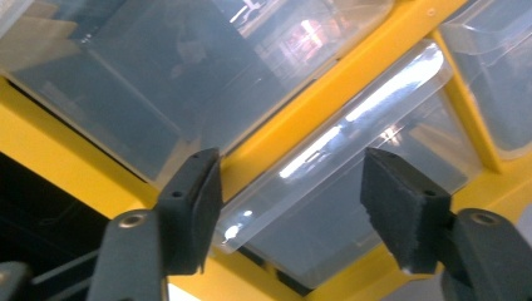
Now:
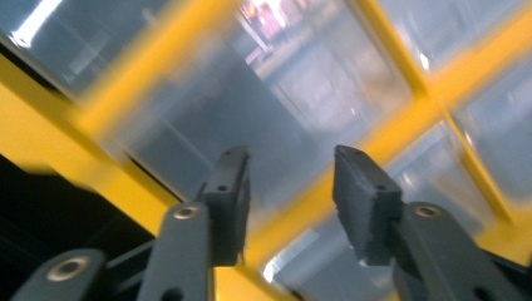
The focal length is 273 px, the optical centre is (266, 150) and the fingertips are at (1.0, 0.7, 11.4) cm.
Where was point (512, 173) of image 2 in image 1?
[509, 116]
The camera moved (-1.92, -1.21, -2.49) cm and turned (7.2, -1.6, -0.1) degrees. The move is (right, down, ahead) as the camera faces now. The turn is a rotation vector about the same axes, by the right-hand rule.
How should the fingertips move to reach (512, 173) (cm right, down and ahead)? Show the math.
In image 1: (509, 116)
Lens distortion: small
Without the rotation = (509, 116) rotated by (-7.2, 1.6, 0.1) degrees = (521, 150)
Parallax in y = 150 - 173 = -23 px
Pixels from centre = 150 - 150 = 0 px
Depth = (focal length · move down - pixels from centre · move ahead) / parallax = (273 · (-1.21) - 0 · (-2.49)) / (-23) = (-330.33 - 0) / (-23) = -330.33 / (-23) = 14.4 cm
Right of the camera = (x - centre x) · depth / focal length = (512 - 266) · 14.4 / 273 = 13.0 cm
Down from the camera = (y - centre y) · depth / focal length = (173 - 150) · 14.4 / 273 = 1.2 cm
From the fingertips = (right, down, depth) - fingertips = (13.0, 1.2, 14.4) - (1.0, 0.7, 11.4) = (12.0, 0.5, 3.0) cm
Is that point where the fingertips would close? no
